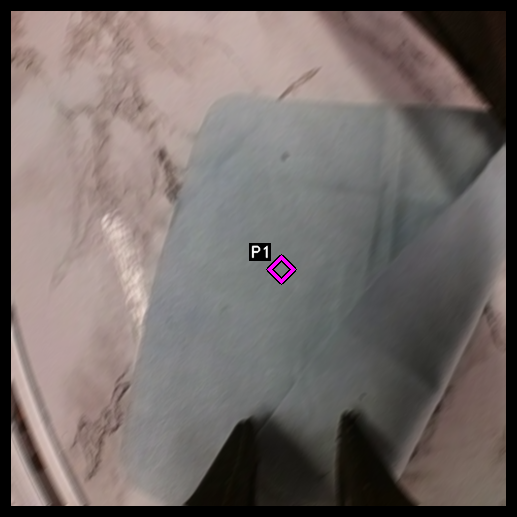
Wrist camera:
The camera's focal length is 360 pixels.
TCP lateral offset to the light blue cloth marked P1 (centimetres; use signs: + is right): -0.4
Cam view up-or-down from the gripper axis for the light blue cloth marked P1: up
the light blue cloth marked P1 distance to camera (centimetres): 10.5
